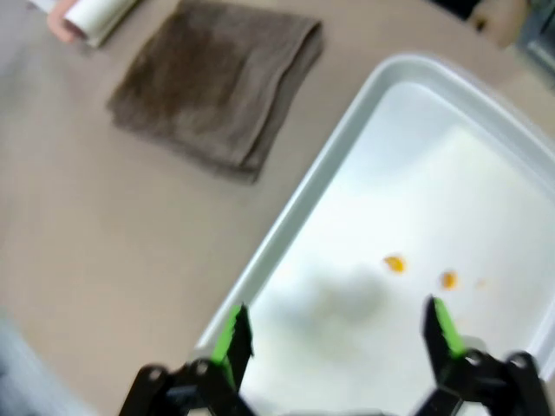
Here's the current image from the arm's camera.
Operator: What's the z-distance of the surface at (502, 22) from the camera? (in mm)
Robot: It's roughly 282 mm from the lens.
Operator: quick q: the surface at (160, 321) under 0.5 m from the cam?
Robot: yes
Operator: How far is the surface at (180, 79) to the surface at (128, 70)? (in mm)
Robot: 59 mm or so.
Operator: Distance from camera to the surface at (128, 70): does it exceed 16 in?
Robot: no
